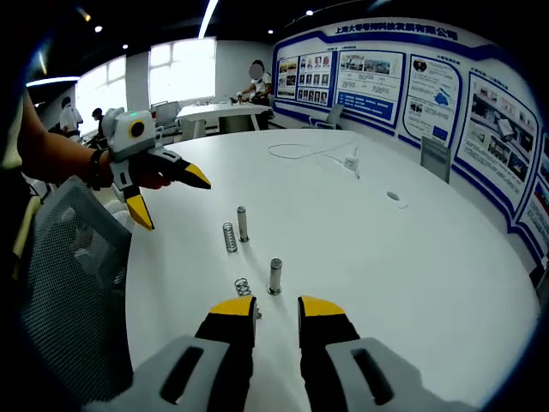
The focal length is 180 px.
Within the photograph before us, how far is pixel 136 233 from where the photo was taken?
0.255 m

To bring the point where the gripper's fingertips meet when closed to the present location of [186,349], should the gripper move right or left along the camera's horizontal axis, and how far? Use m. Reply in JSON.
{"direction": "left", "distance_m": 0.038}

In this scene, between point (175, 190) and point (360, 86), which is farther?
point (360, 86)

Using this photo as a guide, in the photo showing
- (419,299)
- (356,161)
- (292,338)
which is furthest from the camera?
(356,161)

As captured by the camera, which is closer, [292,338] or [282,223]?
[292,338]

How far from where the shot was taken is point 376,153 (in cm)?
73.6

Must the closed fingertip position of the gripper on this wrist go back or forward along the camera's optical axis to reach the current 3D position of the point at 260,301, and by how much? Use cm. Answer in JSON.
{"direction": "forward", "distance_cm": 6.8}

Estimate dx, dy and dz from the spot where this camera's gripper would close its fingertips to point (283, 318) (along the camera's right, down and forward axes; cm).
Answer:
(0.3, 5.6, 5.3)

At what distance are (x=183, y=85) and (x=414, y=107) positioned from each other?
4.460 m

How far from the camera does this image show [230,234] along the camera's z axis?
0.266 metres

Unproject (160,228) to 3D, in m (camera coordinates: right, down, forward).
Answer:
(-0.207, 0.028, 0.273)

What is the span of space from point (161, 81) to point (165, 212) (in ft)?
14.959

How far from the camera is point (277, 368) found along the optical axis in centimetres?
13.0

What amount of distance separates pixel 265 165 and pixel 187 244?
0.323m

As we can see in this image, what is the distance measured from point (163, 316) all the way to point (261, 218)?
0.724ft

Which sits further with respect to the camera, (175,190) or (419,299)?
(175,190)

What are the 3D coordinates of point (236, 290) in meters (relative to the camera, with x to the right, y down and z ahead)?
(-0.050, 0.095, 0.203)

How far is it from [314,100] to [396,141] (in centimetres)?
178.3

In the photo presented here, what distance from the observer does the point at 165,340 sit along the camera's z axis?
0.442 ft

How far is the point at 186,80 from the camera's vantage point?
2.964 m

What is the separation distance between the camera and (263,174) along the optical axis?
1.473 feet

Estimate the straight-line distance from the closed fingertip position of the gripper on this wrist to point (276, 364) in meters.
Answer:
0.091

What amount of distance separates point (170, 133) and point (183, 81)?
6.082 ft

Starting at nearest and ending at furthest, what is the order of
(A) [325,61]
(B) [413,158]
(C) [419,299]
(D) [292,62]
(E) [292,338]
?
(E) [292,338], (C) [419,299], (B) [413,158], (A) [325,61], (D) [292,62]

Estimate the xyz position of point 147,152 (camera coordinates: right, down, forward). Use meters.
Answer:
(-0.196, -0.091, 0.211)

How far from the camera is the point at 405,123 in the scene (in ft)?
5.093

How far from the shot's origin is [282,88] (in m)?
3.581
